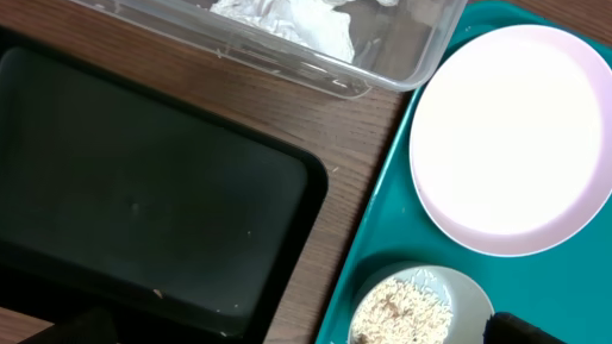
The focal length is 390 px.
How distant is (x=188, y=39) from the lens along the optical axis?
29.9 cm

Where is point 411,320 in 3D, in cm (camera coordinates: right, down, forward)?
(9.0, 12.7, 32.4)

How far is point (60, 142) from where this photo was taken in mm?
295

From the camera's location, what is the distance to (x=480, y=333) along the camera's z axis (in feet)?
1.05

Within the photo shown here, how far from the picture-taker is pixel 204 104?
0.31 m

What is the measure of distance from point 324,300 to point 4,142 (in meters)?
0.28

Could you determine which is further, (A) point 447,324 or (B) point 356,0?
(A) point 447,324

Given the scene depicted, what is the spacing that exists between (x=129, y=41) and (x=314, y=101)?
5.87 inches

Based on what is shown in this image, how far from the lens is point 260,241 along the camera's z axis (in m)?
0.32

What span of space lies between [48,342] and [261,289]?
0.27 meters

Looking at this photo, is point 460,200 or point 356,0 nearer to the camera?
point 356,0

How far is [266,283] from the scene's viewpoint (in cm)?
32.5

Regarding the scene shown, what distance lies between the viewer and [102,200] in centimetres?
30.4

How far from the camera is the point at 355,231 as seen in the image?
33.2 centimetres

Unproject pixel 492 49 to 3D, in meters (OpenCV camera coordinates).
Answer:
(0.148, -0.098, 0.313)

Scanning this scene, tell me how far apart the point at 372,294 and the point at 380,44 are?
204mm

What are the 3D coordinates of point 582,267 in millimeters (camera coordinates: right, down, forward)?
(259, 89, 358)

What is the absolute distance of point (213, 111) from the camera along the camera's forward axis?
1.011 feet

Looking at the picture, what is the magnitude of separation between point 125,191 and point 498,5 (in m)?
0.33

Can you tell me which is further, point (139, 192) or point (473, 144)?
point (473, 144)

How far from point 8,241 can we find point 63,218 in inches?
1.84
